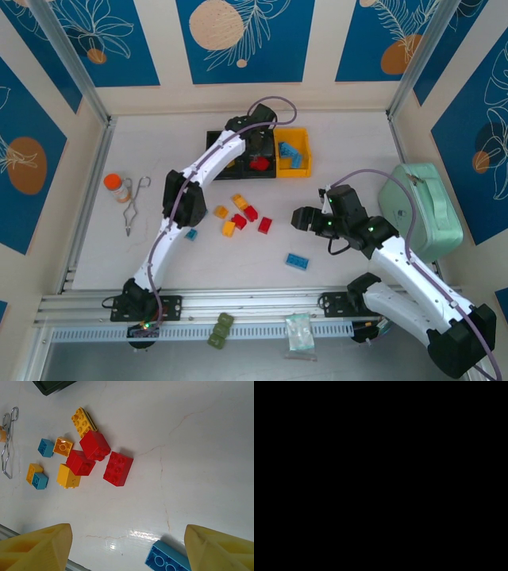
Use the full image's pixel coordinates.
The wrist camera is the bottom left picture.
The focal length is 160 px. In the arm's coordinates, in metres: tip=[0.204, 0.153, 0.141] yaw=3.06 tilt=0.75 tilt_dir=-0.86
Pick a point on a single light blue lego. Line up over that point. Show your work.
Single light blue lego: at (164, 561)
Spot straight below the gripper: (183, 504)
Gap right in the picture ~ -0.018 m
Gap up in the picture ~ -0.070 m
Picture right, in the arm's axes = (cos(yaw), sin(yaw)) = (cos(3.06), sin(3.06)) = (-0.997, 0.082)
Picture up, in the arm's axes = (-sin(yaw), cos(yaw)) = (-0.082, -0.997)
Move = gap right * picture right + gap up * picture up = -0.018 * (-0.997, 0.082) + (-0.070) * (-0.082, -0.997) = (0.024, 0.068) m
Goal = tip + move = (0.204, 0.153) + (0.024, 0.068) = (0.228, 0.221) m
Length of the move = sqrt(0.024**2 + 0.068**2) = 0.072 m
Lined up already (within 0.02 m)? 0.072 >= 0.02, so no
